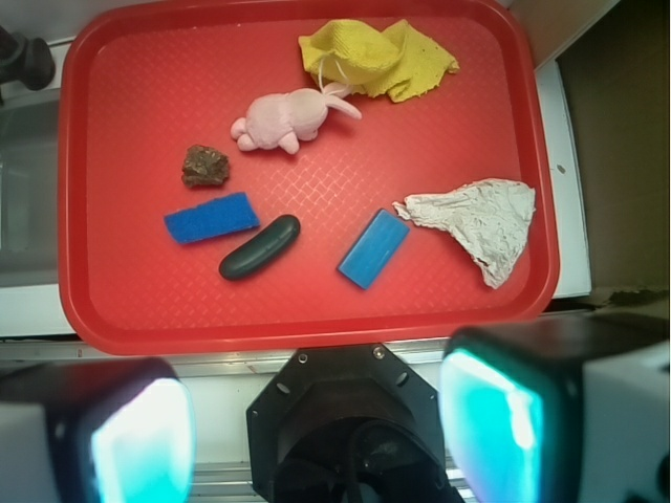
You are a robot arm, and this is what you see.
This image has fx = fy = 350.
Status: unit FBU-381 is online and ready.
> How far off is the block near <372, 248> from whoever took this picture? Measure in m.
0.269
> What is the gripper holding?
nothing
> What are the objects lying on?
They are lying on a red plastic tray with rounded corners.
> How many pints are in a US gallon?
8 pints
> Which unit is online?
FBU-381
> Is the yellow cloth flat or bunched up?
bunched up
